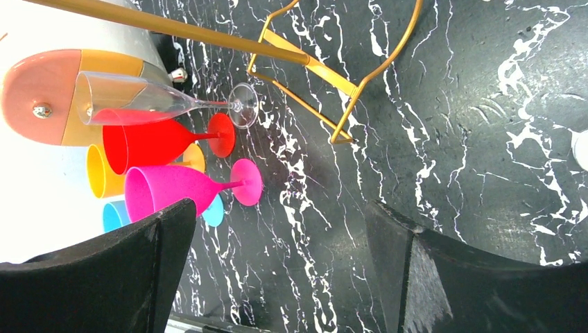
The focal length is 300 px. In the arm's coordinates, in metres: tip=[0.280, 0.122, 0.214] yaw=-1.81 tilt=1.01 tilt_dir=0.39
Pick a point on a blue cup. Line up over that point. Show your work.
Blue cup: pixel (115, 215)
Where the gripper would land: (423, 168)
Error right in the image ≈ -0.394 m
Error up in the image ≈ -0.085 m
Image right, in the arm's axes = (cos(yaw), sin(yaw)) = (cos(-1.81), sin(-1.81)) = (-0.237, -0.972)
Image up, in the arm's axes = (-sin(yaw), cos(yaw)) = (0.972, -0.237)
Move = error right × image right + error up × image up = -0.394 × (-0.237, -0.972) + (-0.085) × (0.972, -0.237) = (0.011, 0.403) m
Target = tip + move = (0.280, 0.122) + (0.011, 0.403) = (0.291, 0.525) m
Length of the move = √(0.011² + 0.403²) = 0.403 m
Lined up before moving (within 0.02 m)? 0.403 ≥ 0.02, so no
